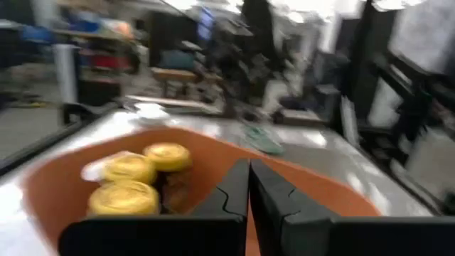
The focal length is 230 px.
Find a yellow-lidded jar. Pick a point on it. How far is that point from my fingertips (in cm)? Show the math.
Where the fingertips would meet: pixel (250, 170), depth ≈ 11.0 cm
Yellow-lidded jar: pixel (131, 167), depth ≈ 24.0 cm
Ahead = object depth − fingertip depth = 24.0 − 11.0 = 13.0 cm
Right of the fingertips ≈ -11.2 cm
Down from the fingertips ≈ 2.0 cm
Distance = √(ahead² + right² + down²) = √(13.0² + (-11.2)² + 2.0²) = 17.3 cm
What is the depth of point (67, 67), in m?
2.165
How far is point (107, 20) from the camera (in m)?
3.950
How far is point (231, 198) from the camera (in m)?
0.066
